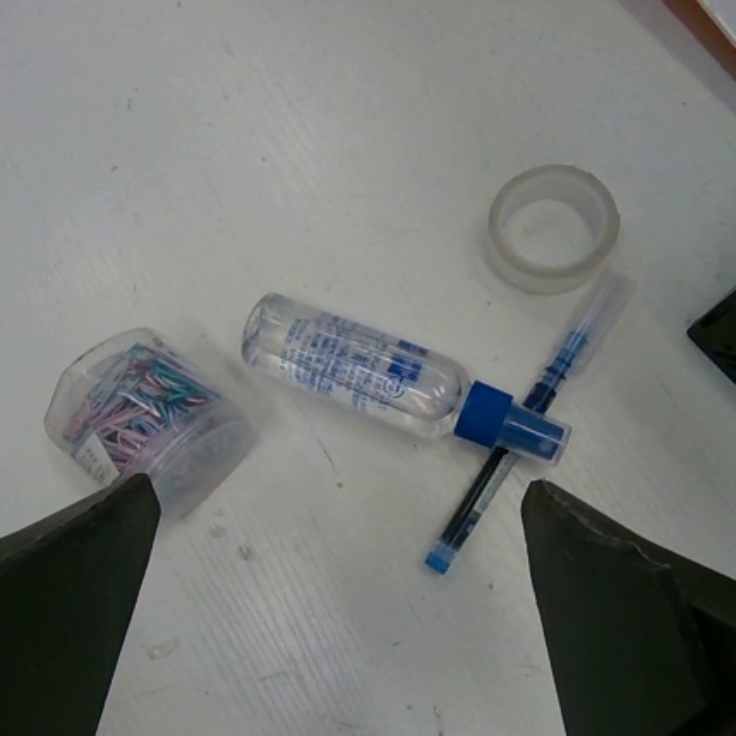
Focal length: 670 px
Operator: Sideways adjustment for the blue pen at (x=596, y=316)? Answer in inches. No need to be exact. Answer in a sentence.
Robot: It comes to 4 in right.
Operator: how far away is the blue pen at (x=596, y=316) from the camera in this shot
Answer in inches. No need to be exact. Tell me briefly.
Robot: Roughly 11 in.
